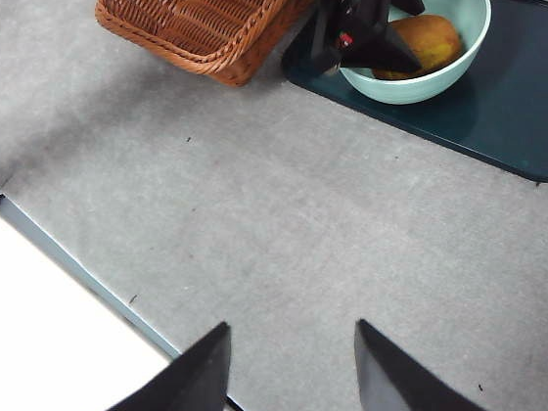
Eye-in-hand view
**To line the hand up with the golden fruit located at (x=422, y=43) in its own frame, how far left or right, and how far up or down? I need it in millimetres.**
The sideways and vertical offset from the gripper's axis to the golden fruit located at (x=422, y=43) is 99 mm right and 82 mm up.

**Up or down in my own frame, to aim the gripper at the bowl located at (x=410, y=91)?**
In gripper coordinates, the vertical direction toward the bowl located at (x=410, y=91) is up.

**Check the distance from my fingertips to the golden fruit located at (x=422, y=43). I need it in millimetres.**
From the end effector fingertips to the golden fruit located at (x=422, y=43) it is 290 mm.

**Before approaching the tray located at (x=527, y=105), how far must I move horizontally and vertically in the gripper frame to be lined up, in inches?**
Aligning the claw with the tray located at (x=527, y=105) in the end effector's frame takes 7.2 in right and 1.5 in up.

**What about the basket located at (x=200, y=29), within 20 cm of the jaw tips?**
no

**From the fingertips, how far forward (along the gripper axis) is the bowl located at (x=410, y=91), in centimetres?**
The fingertips would draw even with the bowl located at (x=410, y=91) after a forward move of 23.7 cm.

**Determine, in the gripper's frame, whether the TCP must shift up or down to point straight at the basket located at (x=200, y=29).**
In the gripper's frame, the vertical direction toward the basket located at (x=200, y=29) is up.

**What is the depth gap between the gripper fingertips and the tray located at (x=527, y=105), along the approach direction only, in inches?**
To be level with the tray located at (x=527, y=105), the gripper must still advance 9.8 in.

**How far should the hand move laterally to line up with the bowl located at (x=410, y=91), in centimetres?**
Measured left/right from the fingertips, the bowl located at (x=410, y=91) sits 8.8 cm right.

